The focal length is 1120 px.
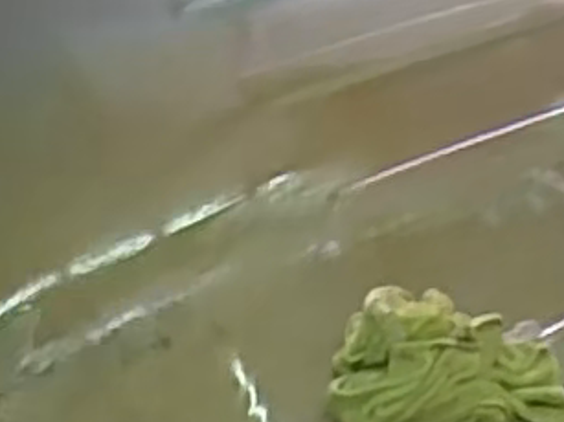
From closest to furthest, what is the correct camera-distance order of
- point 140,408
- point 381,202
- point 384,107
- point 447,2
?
point 140,408 → point 381,202 → point 384,107 → point 447,2

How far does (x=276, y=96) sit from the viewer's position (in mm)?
871

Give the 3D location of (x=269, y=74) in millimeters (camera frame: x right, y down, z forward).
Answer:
(-10, -109, 887)

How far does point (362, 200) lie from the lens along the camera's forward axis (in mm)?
778

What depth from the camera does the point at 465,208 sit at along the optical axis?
2.546 ft

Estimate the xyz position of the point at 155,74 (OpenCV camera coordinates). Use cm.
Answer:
(-10.0, -10.9, 89.5)

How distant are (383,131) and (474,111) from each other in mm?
76

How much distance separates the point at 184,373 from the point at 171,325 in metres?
0.04

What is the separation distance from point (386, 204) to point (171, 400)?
0.20 m

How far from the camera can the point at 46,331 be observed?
0.72m

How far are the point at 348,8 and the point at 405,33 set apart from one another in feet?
0.20

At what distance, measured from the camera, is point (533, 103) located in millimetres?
859

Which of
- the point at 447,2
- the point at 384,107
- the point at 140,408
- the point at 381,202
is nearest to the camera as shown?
the point at 140,408

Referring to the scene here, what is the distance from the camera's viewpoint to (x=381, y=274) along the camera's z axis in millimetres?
737

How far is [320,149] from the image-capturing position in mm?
833

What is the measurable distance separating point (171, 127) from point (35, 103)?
0.12 metres

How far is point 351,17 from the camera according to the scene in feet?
3.08

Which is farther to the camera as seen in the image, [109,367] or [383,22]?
[383,22]

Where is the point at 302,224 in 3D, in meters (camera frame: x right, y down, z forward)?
(0.014, 0.009, 0.765)

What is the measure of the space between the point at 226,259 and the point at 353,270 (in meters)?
0.09

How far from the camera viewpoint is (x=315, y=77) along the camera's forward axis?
0.88 m

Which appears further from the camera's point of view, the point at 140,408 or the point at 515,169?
the point at 515,169
